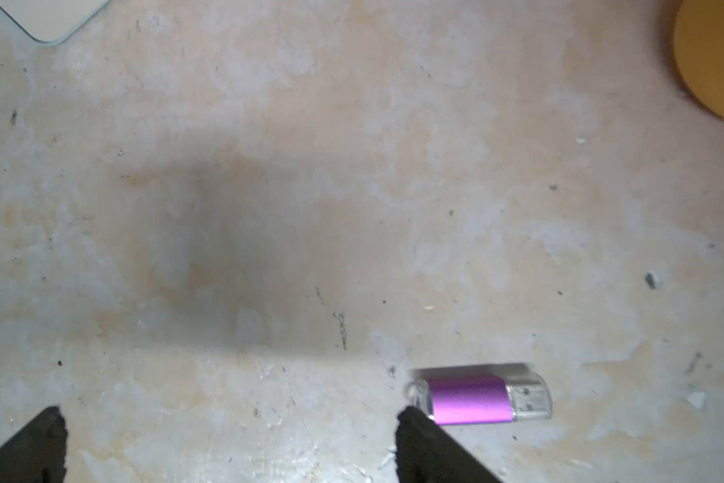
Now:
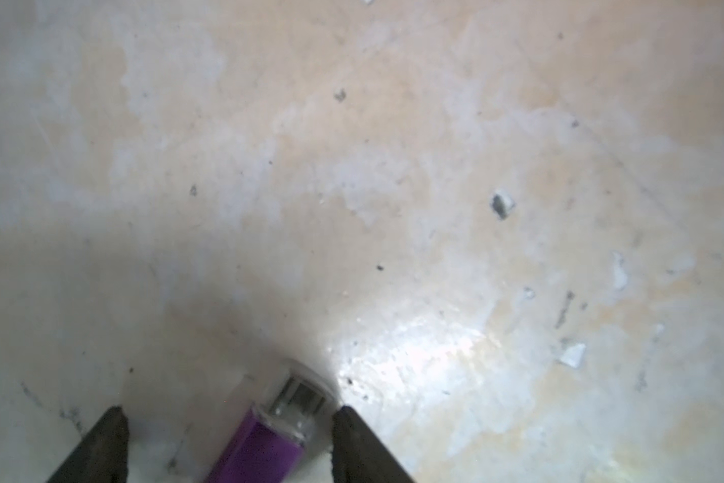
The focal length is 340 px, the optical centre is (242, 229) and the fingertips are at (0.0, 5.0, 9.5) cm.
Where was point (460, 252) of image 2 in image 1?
[618, 300]
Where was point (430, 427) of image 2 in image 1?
[578, 413]
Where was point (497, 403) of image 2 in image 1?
[632, 413]
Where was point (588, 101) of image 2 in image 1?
[723, 235]
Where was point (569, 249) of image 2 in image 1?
[701, 323]
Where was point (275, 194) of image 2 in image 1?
[501, 230]
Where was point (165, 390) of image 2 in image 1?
[401, 320]
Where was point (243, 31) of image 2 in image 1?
[502, 139]
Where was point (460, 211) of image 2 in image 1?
[622, 275]
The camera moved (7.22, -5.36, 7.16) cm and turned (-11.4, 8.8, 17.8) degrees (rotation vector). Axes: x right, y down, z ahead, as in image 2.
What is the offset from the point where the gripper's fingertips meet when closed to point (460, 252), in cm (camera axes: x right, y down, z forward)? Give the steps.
Match in image 1: (618, 300)
Lens distortion: small
Without the rotation = (618, 300) rotated by (11.4, -8.8, -17.8) degrees = (515, 132)
Shift in y = 132 - 252 = -120 px
Pixels from centre = 132 - 229 = -97 px
Depth = (focal length * move down - pixels from centre * move ahead) / shift = (340 * (-5.36) - (-97) * 7.16) / (-120) = (-1822.4 - (-694.52)) / (-120) = -1127.88 / (-120) = 9.4 cm
Right of the camera = (x - centre x) * depth / focal length = (460 - 242) * 9.4 / 340 = 6.0 cm
Down from the camera = (y - centre y) * depth / focal length = (252 - 229) * 9.4 / 340 = 0.6 cm
Offset = (right, down, depth) - fingertips = (6.0, 0.6, 9.4) - (0.0, 5.0, 9.5) = (6.0, -4.4, -0.1) cm
Would closing now pinch that exact spot? no
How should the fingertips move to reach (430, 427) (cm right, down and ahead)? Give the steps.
Match in image 1: (578, 413)
Lens distortion: small
Without the rotation = (578, 413) rotated by (11.4, -8.8, -17.8) degrees = (498, 235)
Shift in y = 235 - 427 = -192 px
Pixels from centre = 235 - 229 = 6 px
Depth = (focal length * move down - pixels from centre * move ahead) / shift = (340 * (-5.36) - 6 * 7.16) / (-192) = (-1822.4 - 42.96) / (-192) = -1865.36 / (-192) = 9.7 cm
Right of the camera ≈ 5.4 cm
Down from the camera ≈ 5.3 cm
Offset = (right, down, depth) - fingertips = (5.4, 5.3, 9.7) - (0.0, 5.0, 9.5) = (5.4, 0.3, 0.2) cm
Would closing now pinch that exact spot? no
